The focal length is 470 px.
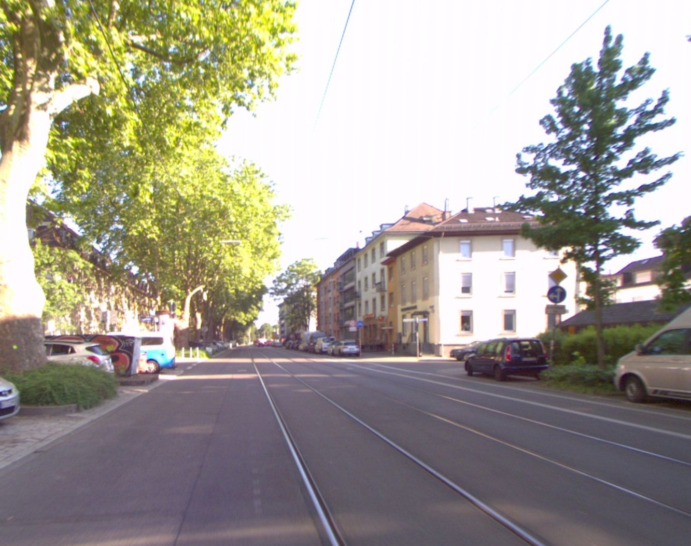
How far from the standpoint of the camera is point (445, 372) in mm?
23362

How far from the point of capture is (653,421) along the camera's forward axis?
10.3 metres

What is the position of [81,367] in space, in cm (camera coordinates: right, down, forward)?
(-685, 238, 1093)

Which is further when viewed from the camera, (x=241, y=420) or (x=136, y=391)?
(x=136, y=391)

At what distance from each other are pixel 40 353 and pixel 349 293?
64590mm

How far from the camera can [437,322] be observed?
3988cm

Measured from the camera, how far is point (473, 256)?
40.8 metres

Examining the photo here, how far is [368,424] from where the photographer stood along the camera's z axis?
8889 millimetres

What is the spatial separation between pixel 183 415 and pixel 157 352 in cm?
1265

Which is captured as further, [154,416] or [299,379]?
[299,379]

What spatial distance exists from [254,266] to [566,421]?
3870 centimetres

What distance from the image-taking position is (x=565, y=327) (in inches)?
1033

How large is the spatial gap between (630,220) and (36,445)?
53.6ft

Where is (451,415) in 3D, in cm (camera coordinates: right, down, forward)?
(209, 298, 1013)

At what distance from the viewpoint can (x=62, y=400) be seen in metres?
8.95

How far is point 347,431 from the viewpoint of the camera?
812 centimetres

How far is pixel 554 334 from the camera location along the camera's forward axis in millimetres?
24340

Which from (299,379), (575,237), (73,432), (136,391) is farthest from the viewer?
(299,379)

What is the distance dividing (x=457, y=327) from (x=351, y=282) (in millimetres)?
33695

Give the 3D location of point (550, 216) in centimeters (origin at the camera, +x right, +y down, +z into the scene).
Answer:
(594, -155, 1642)

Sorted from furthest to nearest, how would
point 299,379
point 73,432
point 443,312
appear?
1. point 443,312
2. point 299,379
3. point 73,432

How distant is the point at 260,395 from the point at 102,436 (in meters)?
5.88

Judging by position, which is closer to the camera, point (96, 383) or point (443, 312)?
point (96, 383)
